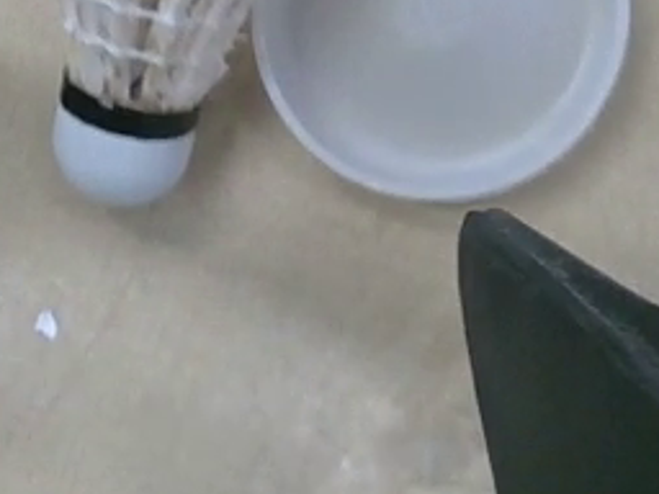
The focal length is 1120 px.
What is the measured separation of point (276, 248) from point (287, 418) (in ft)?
0.111

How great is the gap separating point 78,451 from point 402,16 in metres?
0.111

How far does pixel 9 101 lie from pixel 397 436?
0.337 ft

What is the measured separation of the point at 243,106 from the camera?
21.9 centimetres

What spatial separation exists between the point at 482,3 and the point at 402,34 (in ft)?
0.051

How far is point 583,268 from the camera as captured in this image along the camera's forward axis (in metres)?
0.124

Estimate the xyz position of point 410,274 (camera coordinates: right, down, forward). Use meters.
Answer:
(0.015, 0.005, 0.220)

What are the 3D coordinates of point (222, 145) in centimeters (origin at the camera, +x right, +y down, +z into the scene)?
(-2.2, -2.0, 22.0)

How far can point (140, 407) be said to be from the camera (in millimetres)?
231

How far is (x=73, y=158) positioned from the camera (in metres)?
0.201

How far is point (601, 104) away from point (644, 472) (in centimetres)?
12.3

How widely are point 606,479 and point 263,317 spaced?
128 mm

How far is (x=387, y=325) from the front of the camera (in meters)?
0.222

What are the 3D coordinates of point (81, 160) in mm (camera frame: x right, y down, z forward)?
(-46, -16, 201)

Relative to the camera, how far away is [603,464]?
103 millimetres

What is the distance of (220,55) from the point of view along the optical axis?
19.3cm

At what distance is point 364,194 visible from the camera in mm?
219

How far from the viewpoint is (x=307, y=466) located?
0.229 m
